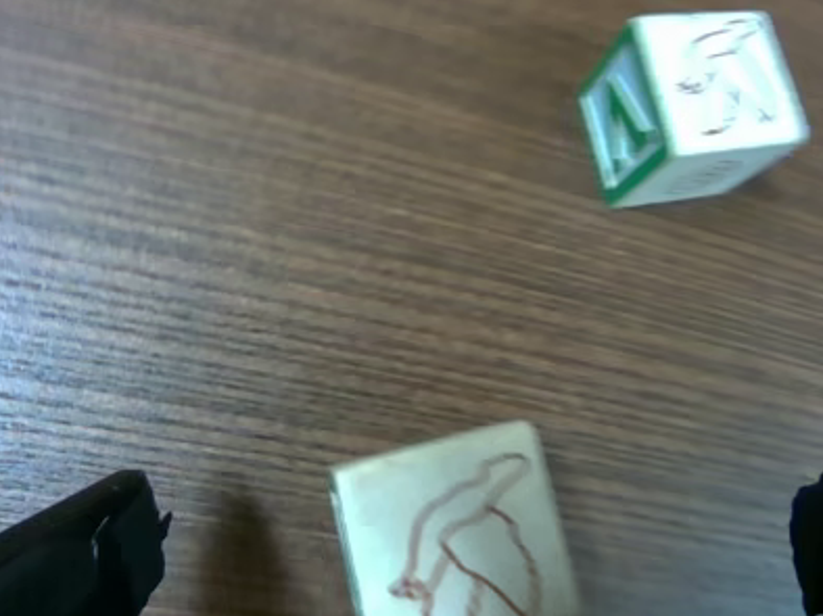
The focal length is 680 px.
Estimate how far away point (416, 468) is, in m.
0.096
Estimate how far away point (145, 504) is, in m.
0.093
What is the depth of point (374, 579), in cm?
9.1
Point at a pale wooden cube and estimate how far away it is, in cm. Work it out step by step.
Pixel: (443, 504)
Edges: (350, 571), (557, 521)
Size in pixels = √((557 - 350)² + (571 - 521)²) = 213 px
Real size ≈ 3.0 cm
Distance from the camera = focal length · real size / size in pixels = 680 · 3.0 / 213 = 9.6 cm
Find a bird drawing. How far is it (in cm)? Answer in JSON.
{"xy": [468, 579], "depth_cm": 9.4}
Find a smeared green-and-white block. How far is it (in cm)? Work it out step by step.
Pixel: (690, 101)
Edges: (588, 129), (790, 76)
Size in pixels = √((790 - 588)² + (129 - 76)²) = 209 px
Real size ≈ 4.2 cm
Distance from the camera = focal length · real size / size in pixels = 680 · 4.2 / 209 = 13.7 cm
